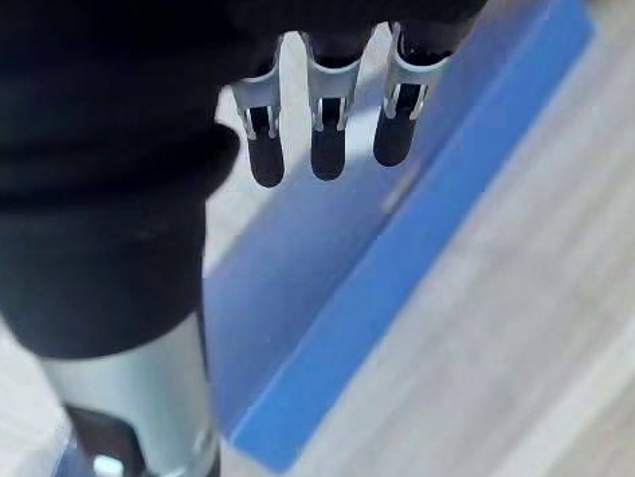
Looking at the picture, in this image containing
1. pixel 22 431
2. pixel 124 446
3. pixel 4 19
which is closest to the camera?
pixel 4 19

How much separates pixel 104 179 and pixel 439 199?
0.20m

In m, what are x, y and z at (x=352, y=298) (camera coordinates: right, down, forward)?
(0.017, 0.030, 0.202)

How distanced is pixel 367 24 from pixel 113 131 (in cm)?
4.5

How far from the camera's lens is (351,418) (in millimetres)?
190

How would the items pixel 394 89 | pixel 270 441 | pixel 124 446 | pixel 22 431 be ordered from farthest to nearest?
pixel 22 431 > pixel 270 441 > pixel 394 89 > pixel 124 446

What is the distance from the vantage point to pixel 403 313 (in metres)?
0.21

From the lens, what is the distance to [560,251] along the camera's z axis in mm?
179

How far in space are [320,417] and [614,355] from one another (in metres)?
0.12

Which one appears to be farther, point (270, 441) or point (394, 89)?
point (270, 441)

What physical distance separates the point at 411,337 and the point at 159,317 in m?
0.16

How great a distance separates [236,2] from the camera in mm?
51

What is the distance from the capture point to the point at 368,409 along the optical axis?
0.19 m

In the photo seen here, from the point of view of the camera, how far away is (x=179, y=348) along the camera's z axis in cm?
6.0

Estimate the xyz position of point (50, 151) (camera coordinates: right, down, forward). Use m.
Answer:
(-0.027, -0.009, 0.039)

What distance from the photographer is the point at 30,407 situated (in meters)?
0.39

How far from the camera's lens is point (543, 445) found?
0.444ft

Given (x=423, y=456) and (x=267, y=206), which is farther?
(x=267, y=206)

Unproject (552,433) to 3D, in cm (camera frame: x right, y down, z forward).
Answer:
(7.7, 6.4, 13.6)

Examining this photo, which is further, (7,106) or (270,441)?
(270,441)

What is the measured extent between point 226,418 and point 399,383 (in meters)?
0.08

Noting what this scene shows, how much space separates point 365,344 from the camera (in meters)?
0.21

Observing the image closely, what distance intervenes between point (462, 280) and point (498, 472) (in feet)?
0.29
